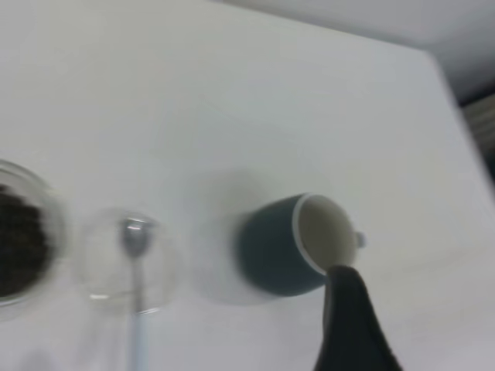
i wonder if the grey cup is wider than 18 cm
=> No
What is the distance between the camera and the grey cup (centimetres)?
=> 40.8
